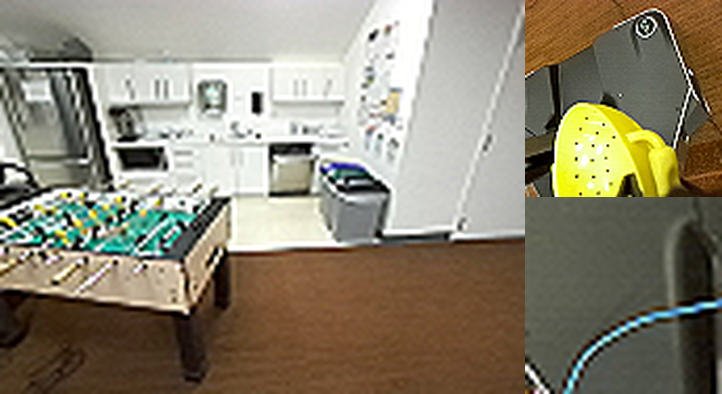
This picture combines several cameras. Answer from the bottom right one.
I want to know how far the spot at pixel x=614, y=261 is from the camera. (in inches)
Roughly 16.6 in from the viewpoint.
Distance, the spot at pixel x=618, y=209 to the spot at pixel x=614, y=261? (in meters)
Straight line: 0.054 m.
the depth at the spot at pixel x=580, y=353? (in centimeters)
About 40.9 cm.
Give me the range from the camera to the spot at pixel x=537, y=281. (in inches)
Around 16.1 in.
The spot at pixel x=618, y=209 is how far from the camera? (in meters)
0.428 m or so.
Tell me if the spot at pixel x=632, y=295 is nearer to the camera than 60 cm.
yes
